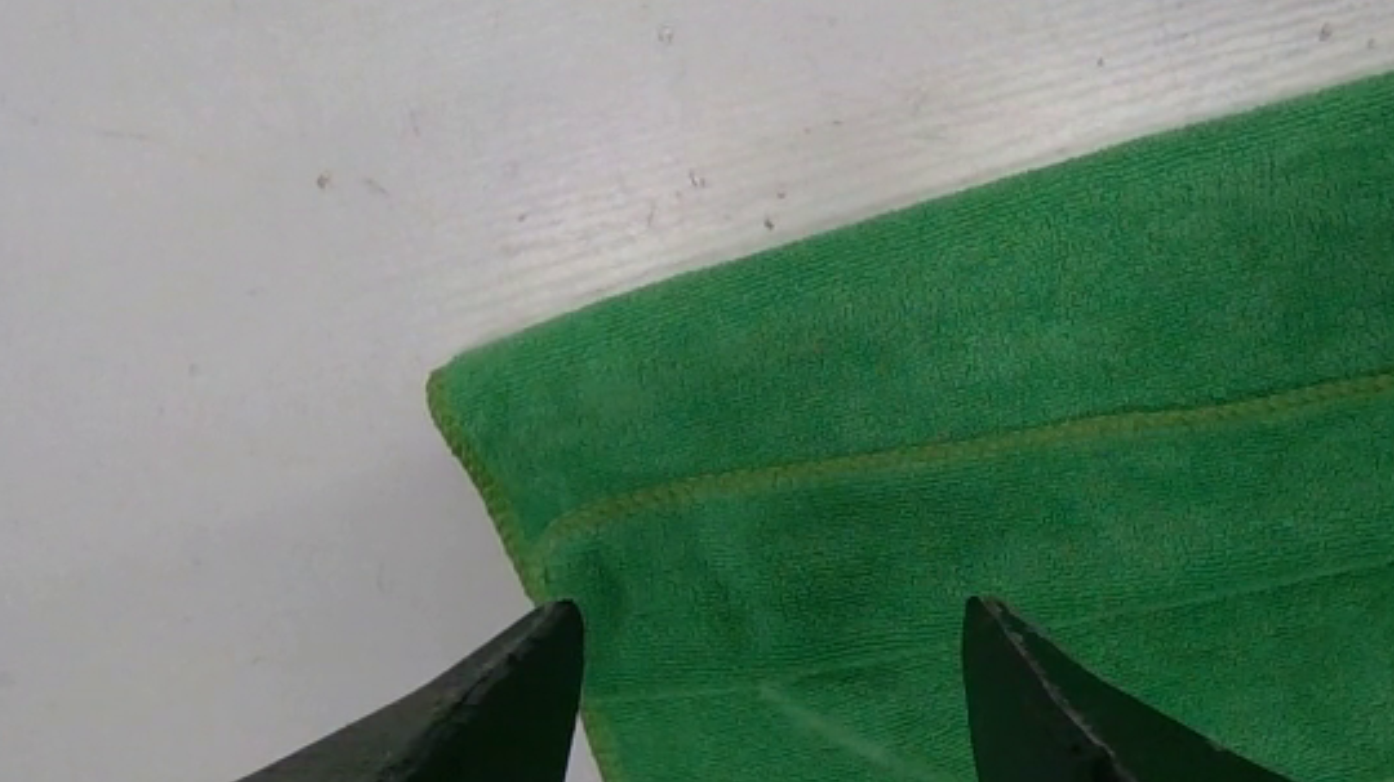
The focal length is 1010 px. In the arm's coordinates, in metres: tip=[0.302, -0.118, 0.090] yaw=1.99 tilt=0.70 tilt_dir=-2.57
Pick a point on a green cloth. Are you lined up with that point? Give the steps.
Green cloth: at (1258, 396)
Going straight down, the gripper lands at: (828, 505)
Offset right in the image ≈ 0.089 m
Offset up in the image ≈ 0.026 m
Image right, in the arm's axes = (cos(yaw), sin(yaw)) = (cos(1.99), sin(1.99)) = (-0.407, 0.913)
Image up, in the arm's axes = (-sin(yaw), cos(yaw)) = (-0.913, -0.407)
Move = offset right × image right + offset up × image up = 0.089 × (-0.407, 0.913) + 0.026 × (-0.913, -0.407) = (-0.060, 0.071) m
Goal = tip + move = (0.302, -0.118) + (-0.060, 0.071) = (0.242, -0.047) m
Length of the move = √((-0.060)² + 0.071²) = 0.093 m
Lined up (within 0.02 m)? 0.093 ≥ 0.02, so no
